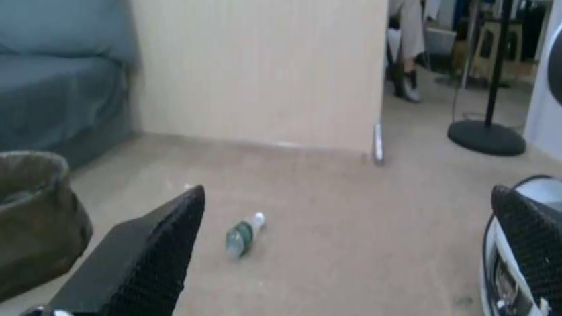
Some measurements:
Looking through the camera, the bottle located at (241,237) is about 91.6 cm away.
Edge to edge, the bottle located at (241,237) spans 7.3 cm.
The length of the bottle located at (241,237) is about 15.3 cm.
